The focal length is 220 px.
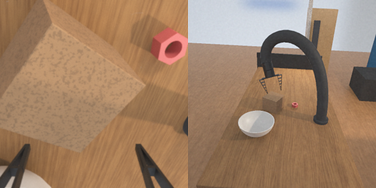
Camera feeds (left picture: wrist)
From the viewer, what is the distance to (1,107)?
175 mm

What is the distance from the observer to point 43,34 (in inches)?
5.91

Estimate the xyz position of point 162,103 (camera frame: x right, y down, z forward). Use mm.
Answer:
(114, 16, 367)

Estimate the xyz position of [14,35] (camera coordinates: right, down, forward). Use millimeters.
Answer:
(-87, -63, 230)

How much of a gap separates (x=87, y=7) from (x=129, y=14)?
0.052 m

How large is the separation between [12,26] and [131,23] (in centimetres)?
13.7

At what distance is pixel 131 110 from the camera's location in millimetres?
354

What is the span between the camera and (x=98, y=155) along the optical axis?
1.322 ft

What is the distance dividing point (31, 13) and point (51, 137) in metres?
0.124

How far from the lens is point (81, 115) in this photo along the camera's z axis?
206mm

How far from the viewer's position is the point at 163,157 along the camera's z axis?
0.473 meters

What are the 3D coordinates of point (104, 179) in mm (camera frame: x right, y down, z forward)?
(22, 179, 459)

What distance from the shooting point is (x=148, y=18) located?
0.868 ft

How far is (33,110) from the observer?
0.186 meters

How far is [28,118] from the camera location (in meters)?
0.190
